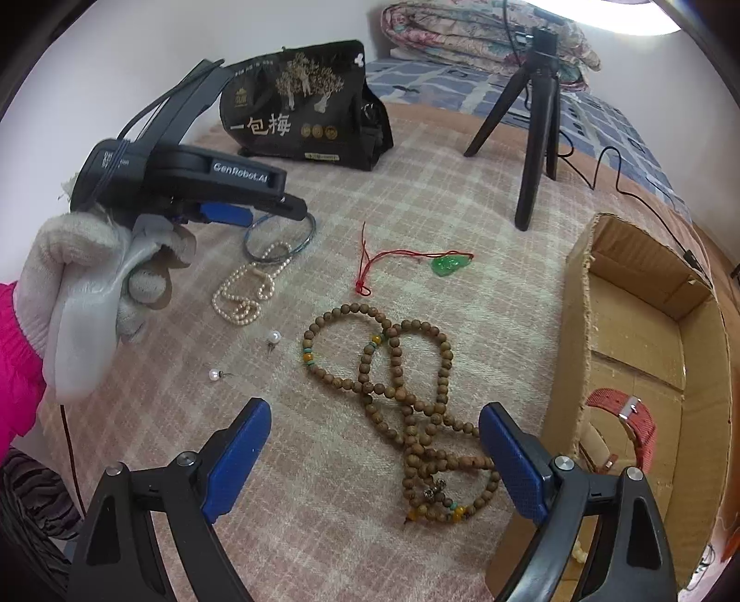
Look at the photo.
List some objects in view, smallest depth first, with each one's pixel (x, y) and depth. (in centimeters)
brown wooden bead necklace: [426, 498], 13.4 cm
white pearl necklace: [246, 310], 20.7 cm
green jade pendant: [446, 265], 21.3 cm
black snack bag: [315, 102], 23.5 cm

